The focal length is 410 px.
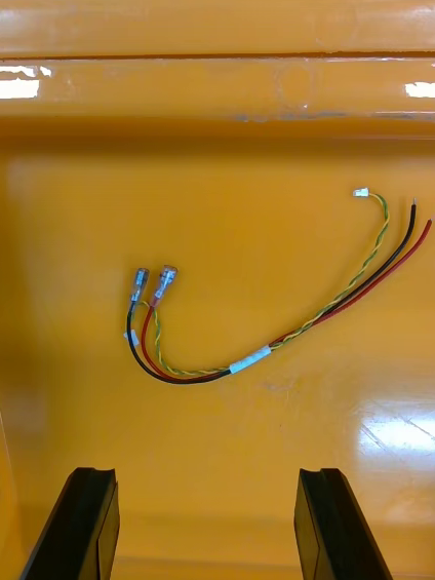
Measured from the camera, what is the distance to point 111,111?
0.12 metres

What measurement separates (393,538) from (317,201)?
218 millimetres

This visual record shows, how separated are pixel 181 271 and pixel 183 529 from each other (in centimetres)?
17.3

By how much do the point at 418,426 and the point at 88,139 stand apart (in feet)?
0.75

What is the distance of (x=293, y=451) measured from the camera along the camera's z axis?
9.32 inches

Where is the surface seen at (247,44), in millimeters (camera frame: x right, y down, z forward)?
(8, -68, 111)

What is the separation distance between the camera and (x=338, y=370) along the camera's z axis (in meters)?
0.22

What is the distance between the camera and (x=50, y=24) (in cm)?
11.0

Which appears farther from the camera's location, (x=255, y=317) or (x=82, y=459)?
(x=82, y=459)

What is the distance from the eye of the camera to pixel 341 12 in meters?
0.11

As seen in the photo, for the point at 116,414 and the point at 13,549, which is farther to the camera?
the point at 13,549

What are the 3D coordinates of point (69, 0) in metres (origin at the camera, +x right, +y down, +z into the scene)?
(-0.041, -0.080, 0.108)

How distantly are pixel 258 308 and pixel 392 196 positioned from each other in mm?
82

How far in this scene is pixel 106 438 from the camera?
0.781ft

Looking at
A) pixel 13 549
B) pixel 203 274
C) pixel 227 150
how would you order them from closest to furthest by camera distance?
pixel 227 150 < pixel 203 274 < pixel 13 549

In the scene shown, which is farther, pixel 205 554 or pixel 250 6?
pixel 205 554

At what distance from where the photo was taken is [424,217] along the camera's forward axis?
0.19m

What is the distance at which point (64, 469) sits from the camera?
24.7cm

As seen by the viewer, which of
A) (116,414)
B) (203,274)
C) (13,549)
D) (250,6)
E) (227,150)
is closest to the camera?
(250,6)

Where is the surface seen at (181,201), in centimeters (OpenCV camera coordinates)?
(-1.7, -4.2, 19.0)

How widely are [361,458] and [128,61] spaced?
0.760ft

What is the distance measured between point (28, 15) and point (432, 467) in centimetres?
28.3

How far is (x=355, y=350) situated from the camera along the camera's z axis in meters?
0.21
